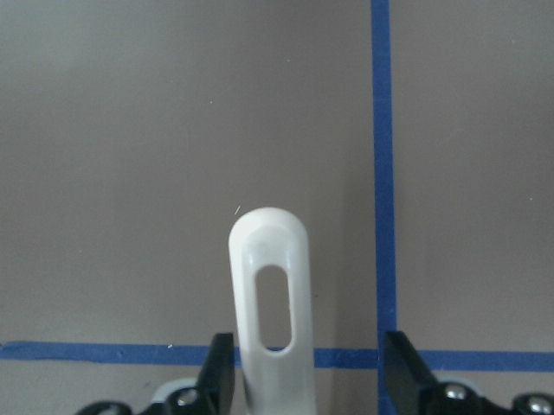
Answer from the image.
What's the along-axis gap between the gripper tips and the brush handle seen at x=270, y=303? In cm, please.
4.3

How much should the claw move across and up or down to aim at the brush handle seen at x=270, y=303? In cm, please. Positive means right and up.
(-1.7, 0.5)

